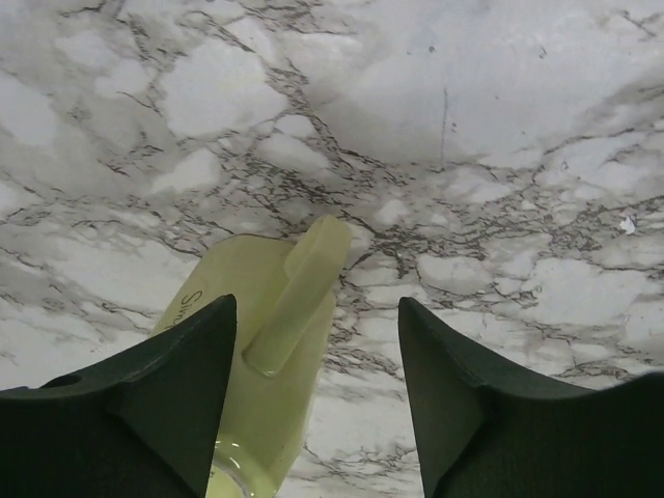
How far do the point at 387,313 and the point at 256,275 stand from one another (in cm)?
8.3

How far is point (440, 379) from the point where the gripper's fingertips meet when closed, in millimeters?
65

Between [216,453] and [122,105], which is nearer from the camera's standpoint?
[216,453]

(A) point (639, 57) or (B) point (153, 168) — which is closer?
(A) point (639, 57)

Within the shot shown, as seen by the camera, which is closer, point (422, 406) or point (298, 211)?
point (422, 406)

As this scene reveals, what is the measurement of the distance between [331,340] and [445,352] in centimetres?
15.9

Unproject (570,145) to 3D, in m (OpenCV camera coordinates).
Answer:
(0.103, -0.048, 0.178)

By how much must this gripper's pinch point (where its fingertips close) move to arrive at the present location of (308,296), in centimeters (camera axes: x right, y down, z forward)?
(-0.4, -0.2, 1.0)

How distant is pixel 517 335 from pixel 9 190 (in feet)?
0.958

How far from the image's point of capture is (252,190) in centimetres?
20.4

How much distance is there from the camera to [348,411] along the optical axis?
275 millimetres

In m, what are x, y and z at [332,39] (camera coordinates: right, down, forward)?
(-0.001, -0.089, 0.168)

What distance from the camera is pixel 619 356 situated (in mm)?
229

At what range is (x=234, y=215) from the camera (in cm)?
21.2

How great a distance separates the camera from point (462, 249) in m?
0.208

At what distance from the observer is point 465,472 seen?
2.99 inches

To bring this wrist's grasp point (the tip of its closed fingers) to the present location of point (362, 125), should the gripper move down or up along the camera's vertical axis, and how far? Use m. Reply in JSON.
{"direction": "up", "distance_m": 0.077}

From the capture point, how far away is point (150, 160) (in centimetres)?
20.2

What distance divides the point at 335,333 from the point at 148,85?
162 millimetres

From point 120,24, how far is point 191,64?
1.30 inches

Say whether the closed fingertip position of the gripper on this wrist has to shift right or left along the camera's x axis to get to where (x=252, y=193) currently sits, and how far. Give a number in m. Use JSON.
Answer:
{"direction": "left", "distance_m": 0.035}

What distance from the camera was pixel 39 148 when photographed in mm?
205

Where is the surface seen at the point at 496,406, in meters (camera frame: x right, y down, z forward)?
(0.024, 0.023, 0.061)

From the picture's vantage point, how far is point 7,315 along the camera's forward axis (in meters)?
0.265

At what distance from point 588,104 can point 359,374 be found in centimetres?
18.8

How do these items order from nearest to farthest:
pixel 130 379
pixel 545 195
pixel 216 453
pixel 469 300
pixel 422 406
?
1. pixel 130 379
2. pixel 422 406
3. pixel 216 453
4. pixel 545 195
5. pixel 469 300

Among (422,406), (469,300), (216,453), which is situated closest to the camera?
(422,406)
